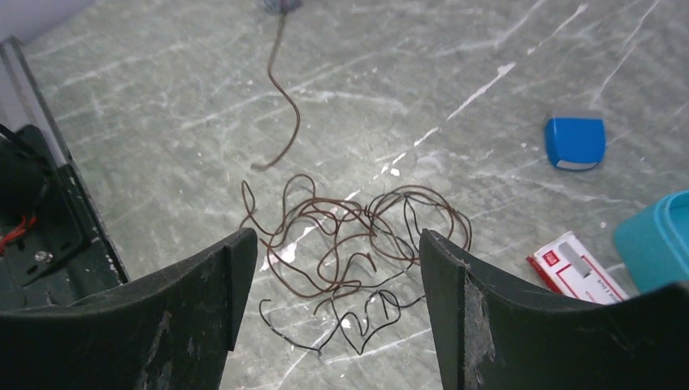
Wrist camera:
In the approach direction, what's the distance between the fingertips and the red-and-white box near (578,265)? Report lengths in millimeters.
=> about 47 mm
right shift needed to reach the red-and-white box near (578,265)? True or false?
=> true
